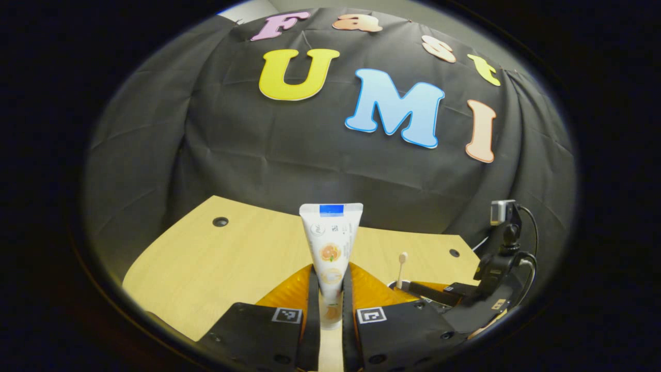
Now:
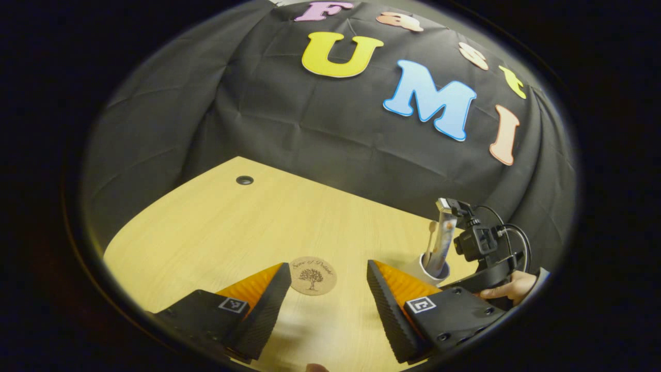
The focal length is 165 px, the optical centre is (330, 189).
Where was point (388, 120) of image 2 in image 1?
[352, 140]
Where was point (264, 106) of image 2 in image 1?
[230, 140]
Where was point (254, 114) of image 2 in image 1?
[222, 149]
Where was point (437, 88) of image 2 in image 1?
[400, 95]
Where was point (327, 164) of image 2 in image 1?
[299, 192]
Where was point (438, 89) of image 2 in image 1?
[401, 95]
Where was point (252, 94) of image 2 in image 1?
[218, 129]
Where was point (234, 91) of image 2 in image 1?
[201, 126]
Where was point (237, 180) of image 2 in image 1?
[214, 222]
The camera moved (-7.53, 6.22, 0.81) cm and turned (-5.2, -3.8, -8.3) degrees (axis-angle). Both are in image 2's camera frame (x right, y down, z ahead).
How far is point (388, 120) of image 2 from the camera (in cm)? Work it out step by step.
Match in image 1: (352, 140)
Lens distortion: too large to triangulate
Estimated depth ≈ 62.9 cm
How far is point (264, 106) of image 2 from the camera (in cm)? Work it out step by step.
Match in image 1: (230, 140)
Lens distortion: too large to triangulate
Estimated depth ≈ 66.7 cm
